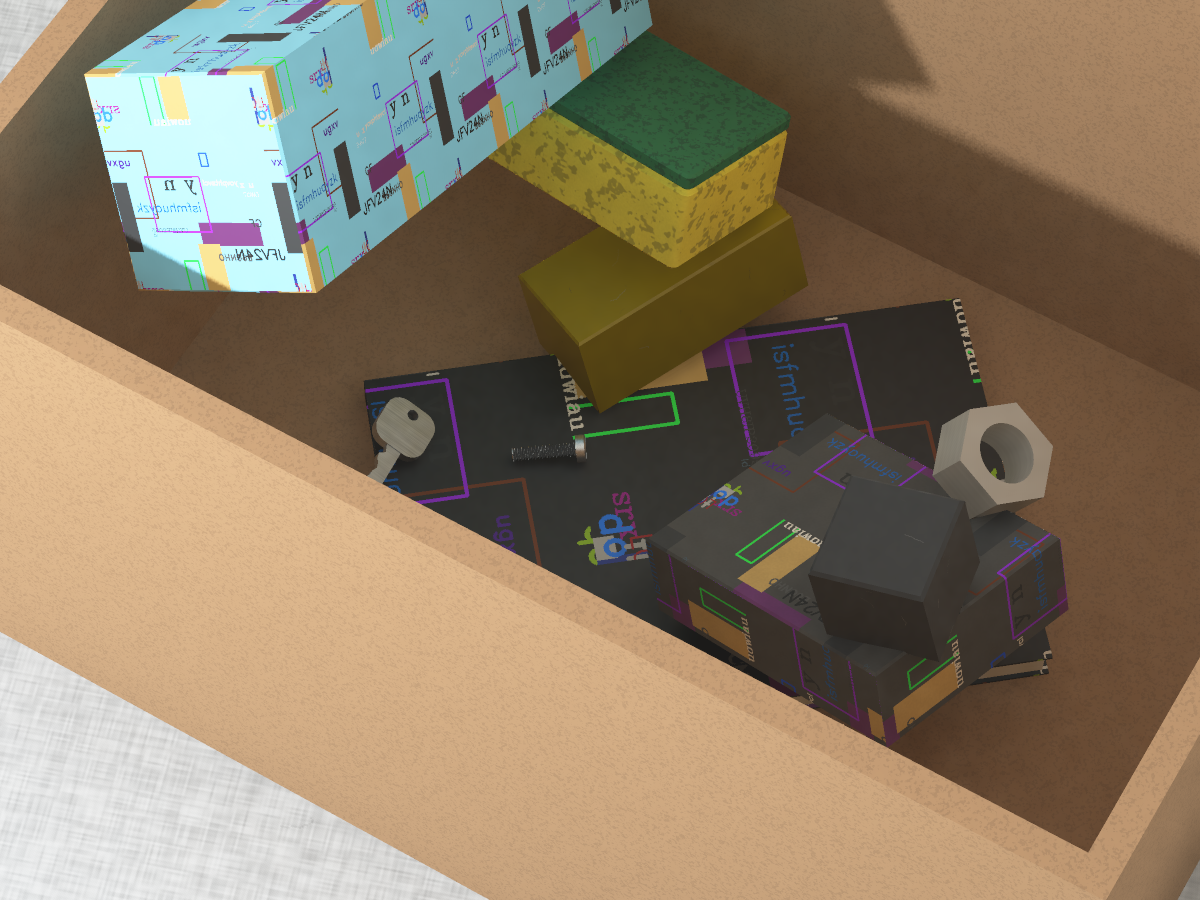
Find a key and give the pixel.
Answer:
[399,435]

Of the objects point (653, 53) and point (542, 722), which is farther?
point (653, 53)

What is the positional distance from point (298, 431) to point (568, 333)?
105mm

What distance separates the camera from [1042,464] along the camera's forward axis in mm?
1267

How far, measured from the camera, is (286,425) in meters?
1.36

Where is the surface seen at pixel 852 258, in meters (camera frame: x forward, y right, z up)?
(1.404, 0.090, 0.068)

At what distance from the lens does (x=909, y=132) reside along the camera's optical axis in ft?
4.42

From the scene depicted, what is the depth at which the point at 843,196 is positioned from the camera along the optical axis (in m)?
1.40

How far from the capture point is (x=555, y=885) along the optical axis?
48.81 inches

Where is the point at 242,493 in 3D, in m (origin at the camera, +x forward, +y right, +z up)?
(1.133, -0.102, -0.012)

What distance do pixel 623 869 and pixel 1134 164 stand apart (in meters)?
0.29

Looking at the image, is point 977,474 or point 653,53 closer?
point 977,474

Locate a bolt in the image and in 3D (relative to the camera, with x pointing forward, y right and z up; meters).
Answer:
[554,451], at (1.342, -0.015, -0.001)

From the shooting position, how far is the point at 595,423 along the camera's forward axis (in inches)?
53.30

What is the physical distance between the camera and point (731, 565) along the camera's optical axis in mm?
1270

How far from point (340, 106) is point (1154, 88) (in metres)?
0.27

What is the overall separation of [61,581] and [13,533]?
23mm

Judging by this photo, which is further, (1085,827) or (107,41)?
(1085,827)

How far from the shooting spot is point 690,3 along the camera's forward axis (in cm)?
135.8
